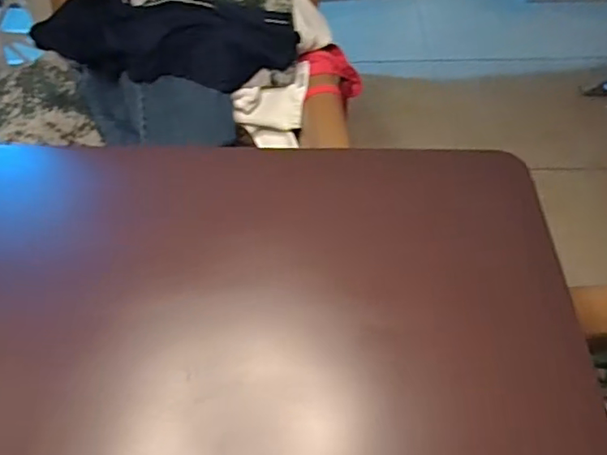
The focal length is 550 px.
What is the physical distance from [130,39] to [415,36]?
66.78 inches

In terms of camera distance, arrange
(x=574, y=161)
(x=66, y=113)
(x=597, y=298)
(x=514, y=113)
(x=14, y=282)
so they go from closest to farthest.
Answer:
(x=14, y=282) → (x=597, y=298) → (x=66, y=113) → (x=574, y=161) → (x=514, y=113)

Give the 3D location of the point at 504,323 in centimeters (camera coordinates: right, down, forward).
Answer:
(25.1, 12.2, 72.0)

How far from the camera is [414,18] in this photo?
2527 millimetres

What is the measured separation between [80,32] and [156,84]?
0.23m

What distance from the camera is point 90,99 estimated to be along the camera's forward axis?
3.920 feet

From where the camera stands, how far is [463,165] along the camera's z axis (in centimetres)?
77.8

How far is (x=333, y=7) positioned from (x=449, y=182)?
1851mm

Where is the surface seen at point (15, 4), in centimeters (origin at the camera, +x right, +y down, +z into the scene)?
(-112.9, -87.2, 211.4)

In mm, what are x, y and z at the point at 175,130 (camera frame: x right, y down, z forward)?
(-267, -201, 1134)

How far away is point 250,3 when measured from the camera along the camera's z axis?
3.718 feet

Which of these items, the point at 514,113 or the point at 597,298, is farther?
the point at 514,113

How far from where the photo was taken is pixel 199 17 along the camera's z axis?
112.4cm

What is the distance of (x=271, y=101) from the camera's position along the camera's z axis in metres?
1.18

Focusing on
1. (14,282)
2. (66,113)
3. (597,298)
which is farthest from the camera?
(66,113)

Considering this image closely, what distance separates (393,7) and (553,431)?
7.264 ft

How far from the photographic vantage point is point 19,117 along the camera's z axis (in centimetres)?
109.3

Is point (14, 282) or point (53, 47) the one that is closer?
point (14, 282)

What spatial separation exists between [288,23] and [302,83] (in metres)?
0.12

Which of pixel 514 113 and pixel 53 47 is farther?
pixel 514 113

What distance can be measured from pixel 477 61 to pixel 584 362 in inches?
83.64

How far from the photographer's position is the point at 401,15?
98.82 inches

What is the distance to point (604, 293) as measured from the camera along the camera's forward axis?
1.08 metres
